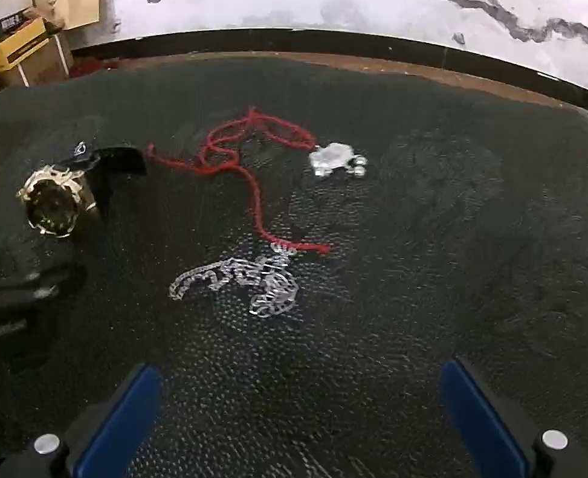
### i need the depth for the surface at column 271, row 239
Around 20.5 cm.

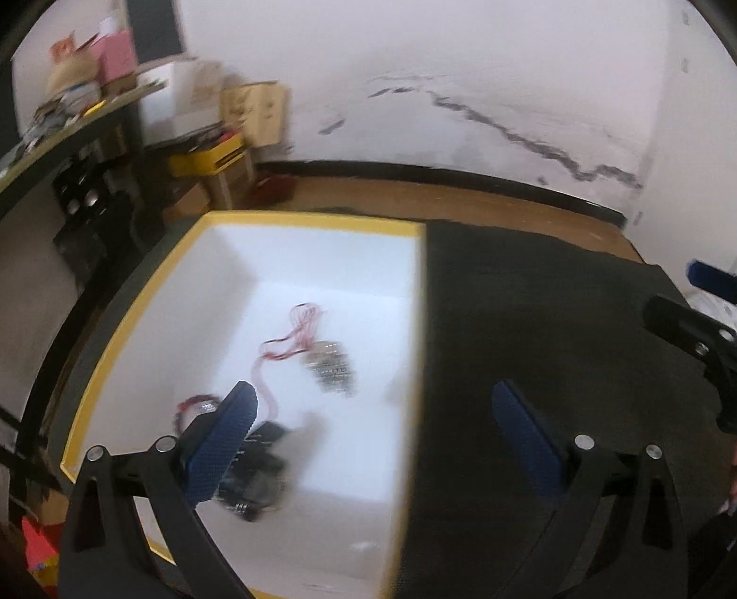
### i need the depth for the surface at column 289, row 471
Around 21.2 cm.

